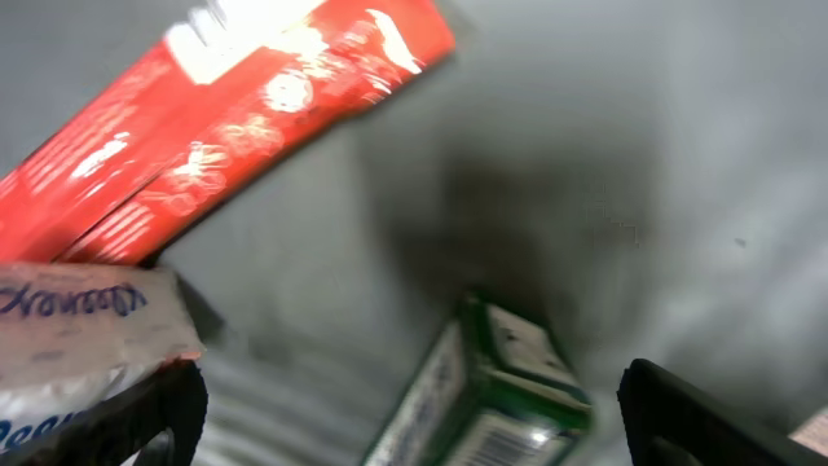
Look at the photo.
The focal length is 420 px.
Question: Where would you grab the pale white-and-blue plastic snack packet at 96,324, its left or right side, to pull it in toward the middle of the image?
a: left
b: right
Answer: b

Question: Starting at the pale white-and-blue plastic snack packet at 96,324 and applying the offset to the green packet at 493,408 twice, on which side of the green packet at 493,408 do you land, right or left?
a: right
b: left
Answer: a

